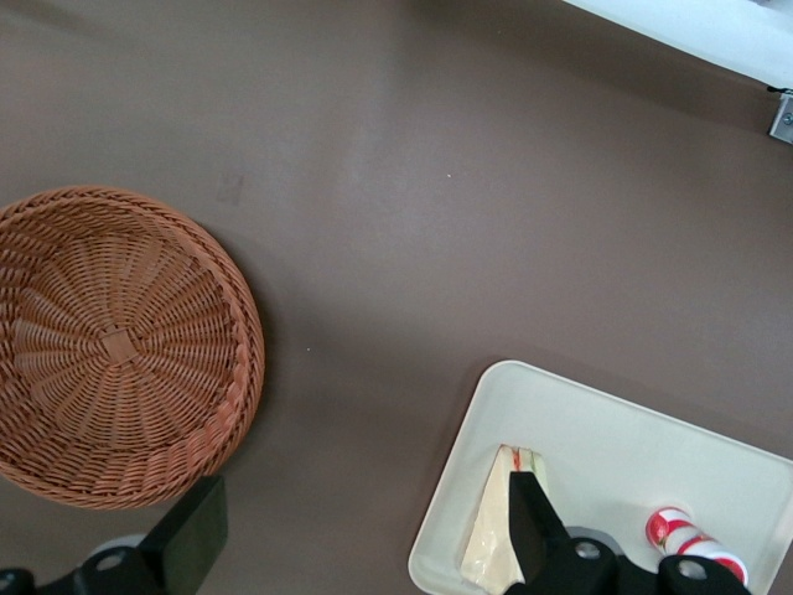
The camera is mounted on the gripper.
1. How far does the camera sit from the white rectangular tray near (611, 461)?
50.5 centimeters
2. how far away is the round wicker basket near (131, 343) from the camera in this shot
46.8 centimeters
